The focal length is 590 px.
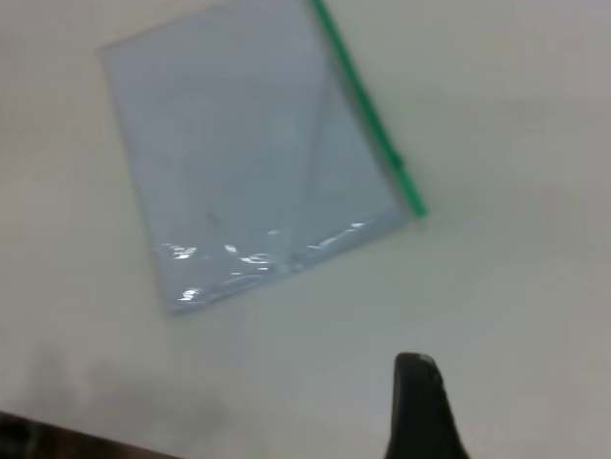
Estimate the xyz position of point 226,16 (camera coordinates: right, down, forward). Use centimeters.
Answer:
(-8.1, -21.8, 60.9)

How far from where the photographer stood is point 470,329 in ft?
1.471

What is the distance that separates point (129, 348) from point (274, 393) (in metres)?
0.132

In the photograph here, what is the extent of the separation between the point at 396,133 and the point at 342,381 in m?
0.219

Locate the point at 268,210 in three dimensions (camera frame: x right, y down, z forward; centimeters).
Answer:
(-3.2, -1.6, 51.8)

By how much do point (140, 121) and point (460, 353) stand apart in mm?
367

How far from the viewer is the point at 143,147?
0.569 meters

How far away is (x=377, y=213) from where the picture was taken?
19.58 inches

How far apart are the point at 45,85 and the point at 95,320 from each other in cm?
26.9

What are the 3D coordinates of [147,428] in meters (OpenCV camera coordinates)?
(-0.125, 0.157, 0.470)

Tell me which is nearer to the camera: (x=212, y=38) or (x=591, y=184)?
(x=591, y=184)

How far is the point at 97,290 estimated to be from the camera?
523 mm

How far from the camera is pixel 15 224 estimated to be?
566 mm

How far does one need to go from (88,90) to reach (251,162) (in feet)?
0.667

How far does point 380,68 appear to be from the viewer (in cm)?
55.2

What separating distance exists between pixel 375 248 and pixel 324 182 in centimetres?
7.6

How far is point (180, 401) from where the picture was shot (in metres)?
0.473

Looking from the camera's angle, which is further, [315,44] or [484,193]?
[315,44]

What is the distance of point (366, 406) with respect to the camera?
1.453 feet

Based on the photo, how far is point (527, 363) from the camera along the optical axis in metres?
0.432

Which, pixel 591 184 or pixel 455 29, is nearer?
pixel 591 184
